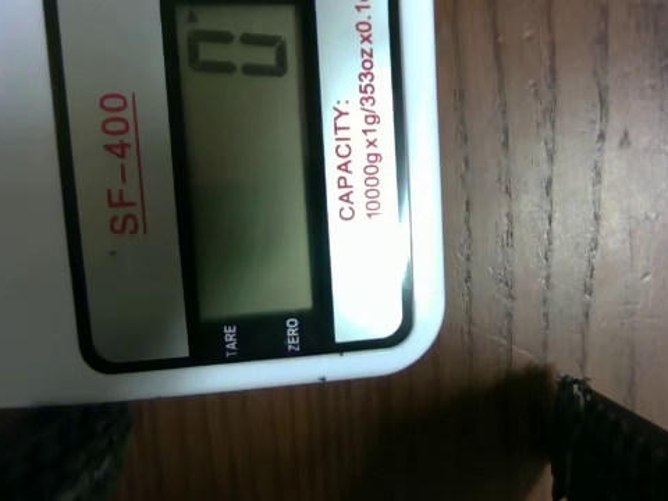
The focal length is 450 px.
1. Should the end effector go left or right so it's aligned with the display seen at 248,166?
Left.
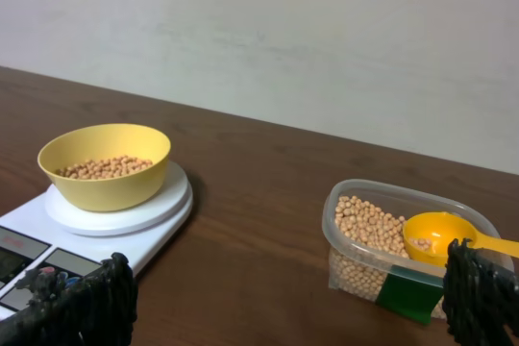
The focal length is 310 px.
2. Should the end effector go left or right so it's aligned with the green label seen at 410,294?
Right.
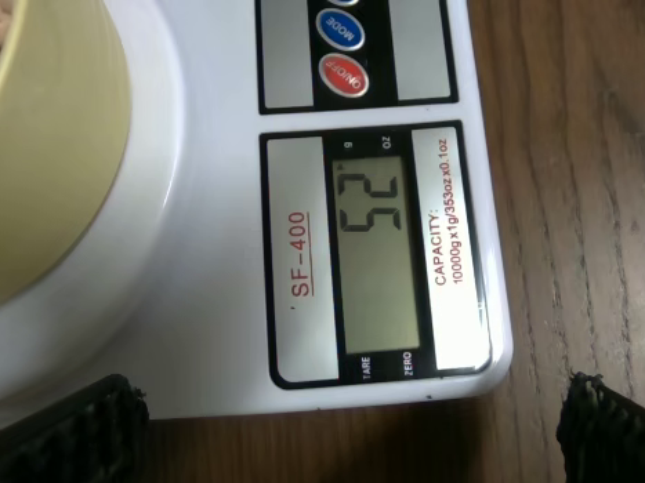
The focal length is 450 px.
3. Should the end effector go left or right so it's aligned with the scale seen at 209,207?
Left.
